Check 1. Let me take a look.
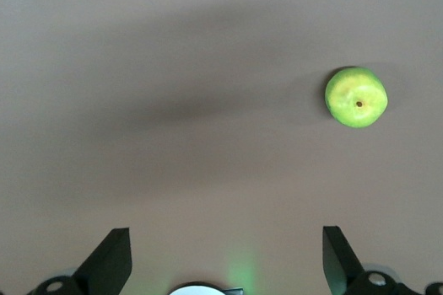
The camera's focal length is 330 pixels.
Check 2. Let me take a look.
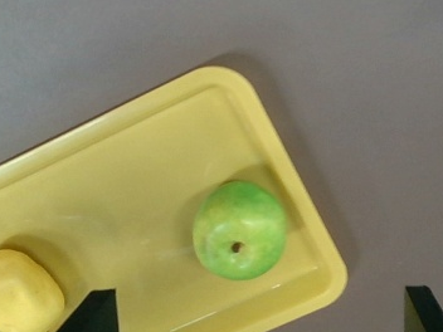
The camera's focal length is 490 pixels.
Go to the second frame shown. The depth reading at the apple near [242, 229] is 39.4 cm.
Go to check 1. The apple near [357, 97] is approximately 8.3 cm in width.
